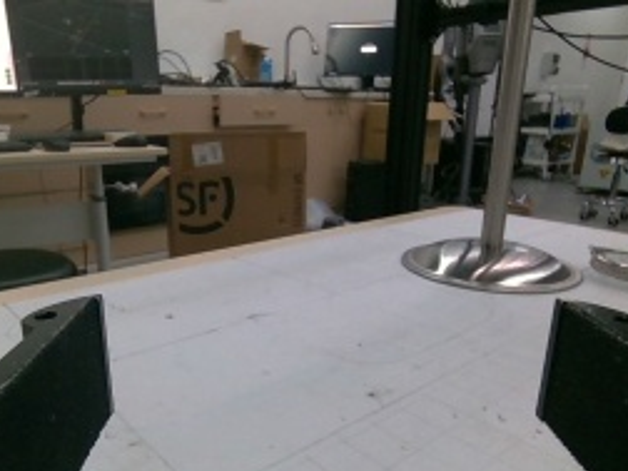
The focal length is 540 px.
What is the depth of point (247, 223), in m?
2.021
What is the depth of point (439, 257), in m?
0.470
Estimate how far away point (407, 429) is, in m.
0.235
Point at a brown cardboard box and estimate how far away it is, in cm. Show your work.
Position in the image: (237, 180)
Opposite edges: (170, 193), (305, 193)
Apparent size = 305 - 170 = 135 px
Actual size ≈ 49.9 cm
Depth = focal length · actual size / apparent size = 540 · 49.9 / 135 = 199.6 cm
